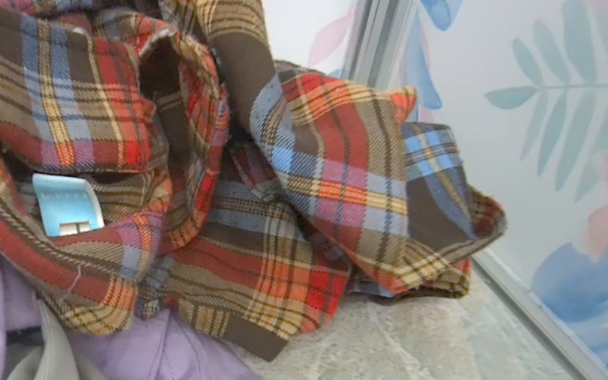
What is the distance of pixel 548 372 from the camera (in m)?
0.26

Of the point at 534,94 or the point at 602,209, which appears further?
the point at 534,94

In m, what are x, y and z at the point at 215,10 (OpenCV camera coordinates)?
(-0.041, -0.072, 0.229)

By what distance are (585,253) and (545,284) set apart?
34 mm

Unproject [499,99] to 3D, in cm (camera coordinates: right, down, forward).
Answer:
(12.9, -5.5, 41.9)

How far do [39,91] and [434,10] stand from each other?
0.39 meters

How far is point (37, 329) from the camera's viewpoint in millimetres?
165

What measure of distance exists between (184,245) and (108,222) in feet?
0.19

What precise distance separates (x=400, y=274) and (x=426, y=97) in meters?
0.32

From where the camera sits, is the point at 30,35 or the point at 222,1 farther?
the point at 222,1

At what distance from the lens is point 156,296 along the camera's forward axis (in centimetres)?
20.6

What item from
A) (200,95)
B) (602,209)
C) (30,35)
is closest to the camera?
(30,35)

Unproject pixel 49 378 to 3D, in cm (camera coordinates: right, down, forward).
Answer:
(-6.6, 4.6, 11.5)

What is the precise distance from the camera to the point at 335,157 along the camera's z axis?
192 mm

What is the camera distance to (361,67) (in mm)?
531

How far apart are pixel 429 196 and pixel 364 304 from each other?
0.06m

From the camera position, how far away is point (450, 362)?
0.26 metres

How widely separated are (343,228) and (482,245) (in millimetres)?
72

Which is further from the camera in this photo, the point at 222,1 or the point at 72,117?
the point at 222,1

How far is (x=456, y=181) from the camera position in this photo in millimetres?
277

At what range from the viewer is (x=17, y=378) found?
0.12 metres

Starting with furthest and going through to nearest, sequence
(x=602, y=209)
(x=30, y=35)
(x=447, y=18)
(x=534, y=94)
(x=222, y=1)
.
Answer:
(x=447, y=18)
(x=534, y=94)
(x=602, y=209)
(x=222, y=1)
(x=30, y=35)

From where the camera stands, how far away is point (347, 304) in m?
0.27
